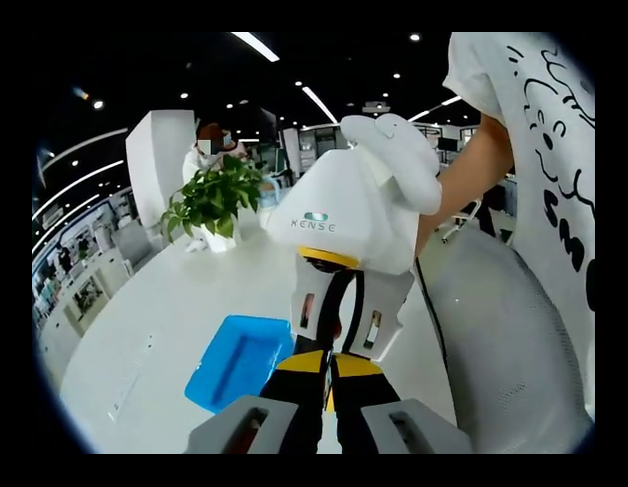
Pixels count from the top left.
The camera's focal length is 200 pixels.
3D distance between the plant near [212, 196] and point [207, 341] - 15.9 inches
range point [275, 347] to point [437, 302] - 11.9 inches
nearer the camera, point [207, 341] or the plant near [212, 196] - Point [207, 341]
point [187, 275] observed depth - 22.2 inches
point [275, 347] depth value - 11.4 inches
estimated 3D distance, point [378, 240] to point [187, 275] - 26.6 inches
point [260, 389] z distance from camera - 8.7 inches
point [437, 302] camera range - 11.7 inches
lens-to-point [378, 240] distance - 3.1 inches
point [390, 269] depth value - 3.8 inches
